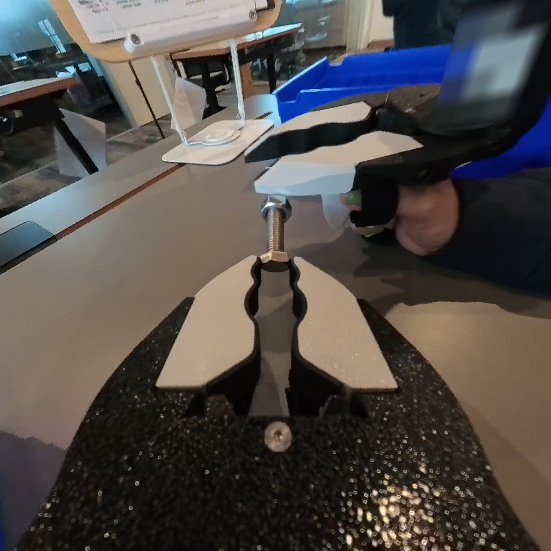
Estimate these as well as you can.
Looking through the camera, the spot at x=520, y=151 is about 22.7 cm away.
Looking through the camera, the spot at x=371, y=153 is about 12.6 cm away.
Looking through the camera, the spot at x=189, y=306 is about 9.0 cm away.
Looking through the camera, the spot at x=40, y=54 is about 250.9 cm away.
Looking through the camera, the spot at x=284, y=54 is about 382.4 cm away.
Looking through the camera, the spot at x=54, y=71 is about 263.2 cm away.
